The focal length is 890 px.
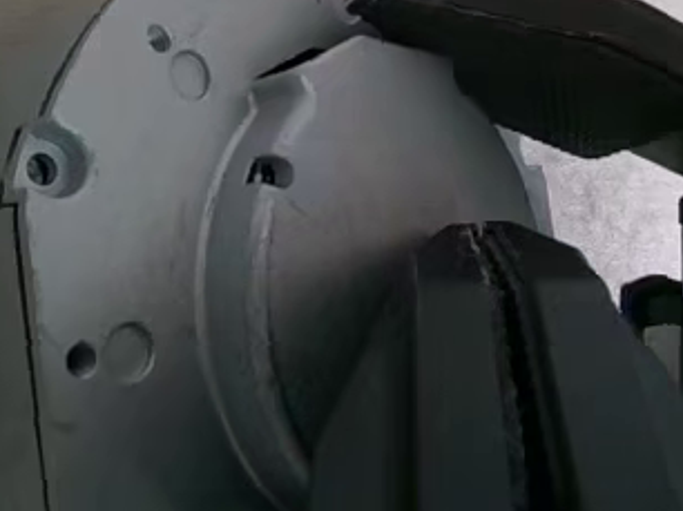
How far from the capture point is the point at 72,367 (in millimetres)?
85

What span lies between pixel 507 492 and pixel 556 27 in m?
0.070

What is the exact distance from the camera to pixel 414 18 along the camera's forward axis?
11.6 cm

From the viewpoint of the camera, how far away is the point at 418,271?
0.289ft

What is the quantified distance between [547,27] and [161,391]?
6.6 cm

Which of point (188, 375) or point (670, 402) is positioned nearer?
point (670, 402)

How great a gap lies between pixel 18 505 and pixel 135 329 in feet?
0.062

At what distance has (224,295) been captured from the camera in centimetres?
9.4

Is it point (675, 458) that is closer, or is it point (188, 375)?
point (675, 458)

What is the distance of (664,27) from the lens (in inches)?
4.66

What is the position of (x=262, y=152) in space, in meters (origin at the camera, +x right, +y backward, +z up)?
(-0.009, -0.098, 0.011)

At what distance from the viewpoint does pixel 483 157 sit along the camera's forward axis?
0.125 meters

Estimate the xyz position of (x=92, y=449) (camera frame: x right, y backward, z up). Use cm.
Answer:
(-2.3, -8.4, -1.8)

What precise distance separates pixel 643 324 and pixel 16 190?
0.105m

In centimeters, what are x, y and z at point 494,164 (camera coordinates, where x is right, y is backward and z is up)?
(2.2, -12.7, 1.3)

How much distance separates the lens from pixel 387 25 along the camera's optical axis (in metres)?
0.118

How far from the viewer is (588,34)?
111 mm

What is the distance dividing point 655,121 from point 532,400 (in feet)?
0.233

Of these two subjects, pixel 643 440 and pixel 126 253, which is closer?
pixel 643 440

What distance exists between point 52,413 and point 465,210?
0.200ft

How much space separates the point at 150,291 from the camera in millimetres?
90
